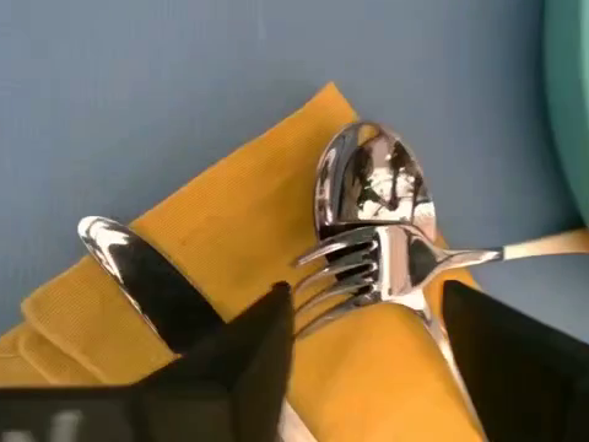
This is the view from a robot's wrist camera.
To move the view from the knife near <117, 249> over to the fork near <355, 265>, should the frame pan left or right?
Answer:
Right
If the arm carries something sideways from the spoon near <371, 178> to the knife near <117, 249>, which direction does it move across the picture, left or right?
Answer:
Left
